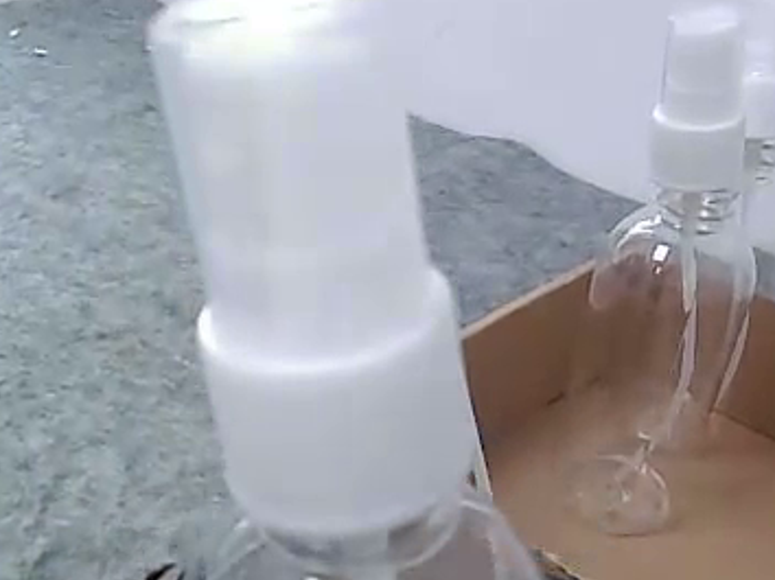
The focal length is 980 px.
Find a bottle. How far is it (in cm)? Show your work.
Position in the image: (675, 272)
Endpoints: (606, 252), (751, 296)
Apparent size = √((751 - 606)² + (296 - 252)²) = 152 px
True size ≈ 4.0 cm
Distance from the camera = focal length · true size / apparent size = 980 · 4.0 / 152 = 25.8 cm
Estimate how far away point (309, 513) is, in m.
0.10
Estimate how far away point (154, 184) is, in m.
0.48
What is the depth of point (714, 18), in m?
0.23
